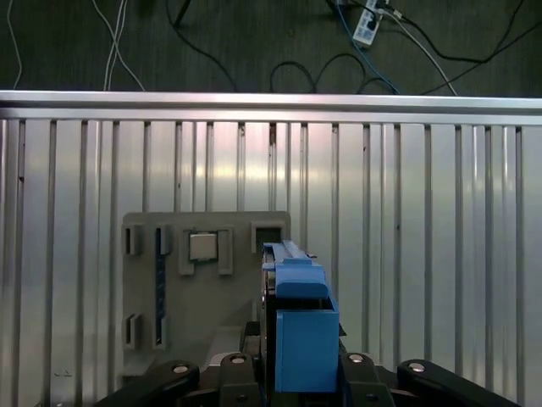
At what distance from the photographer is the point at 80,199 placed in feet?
1.389

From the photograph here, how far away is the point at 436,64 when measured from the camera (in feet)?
4.228

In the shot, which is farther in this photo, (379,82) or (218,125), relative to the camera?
(379,82)

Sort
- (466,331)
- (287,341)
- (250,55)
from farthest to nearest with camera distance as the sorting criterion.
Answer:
(250,55) > (466,331) > (287,341)

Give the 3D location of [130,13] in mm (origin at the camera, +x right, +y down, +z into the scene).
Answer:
(-533, -745, 1281)

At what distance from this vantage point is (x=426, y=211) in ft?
1.408

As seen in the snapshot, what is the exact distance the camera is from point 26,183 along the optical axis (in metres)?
0.422

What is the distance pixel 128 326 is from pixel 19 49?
55.63 inches

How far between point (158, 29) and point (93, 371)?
1.255 m

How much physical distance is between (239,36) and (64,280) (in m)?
1.145

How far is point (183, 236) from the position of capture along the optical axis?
1.329 feet

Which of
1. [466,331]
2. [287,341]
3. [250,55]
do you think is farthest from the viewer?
[250,55]

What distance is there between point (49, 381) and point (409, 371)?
477 millimetres

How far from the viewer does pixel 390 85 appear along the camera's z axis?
1282 mm

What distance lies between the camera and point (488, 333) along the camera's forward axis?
0.424 m

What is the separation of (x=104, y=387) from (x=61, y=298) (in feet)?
0.405

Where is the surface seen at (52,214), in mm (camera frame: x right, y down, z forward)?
(-276, 10, 426)

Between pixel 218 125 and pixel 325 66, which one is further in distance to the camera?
pixel 325 66

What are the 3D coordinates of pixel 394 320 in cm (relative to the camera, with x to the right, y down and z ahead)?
(15.8, 14.3, 42.3)

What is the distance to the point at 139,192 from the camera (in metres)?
0.423

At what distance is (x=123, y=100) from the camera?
425 mm

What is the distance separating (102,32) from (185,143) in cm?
117.1

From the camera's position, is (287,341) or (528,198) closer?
(287,341)
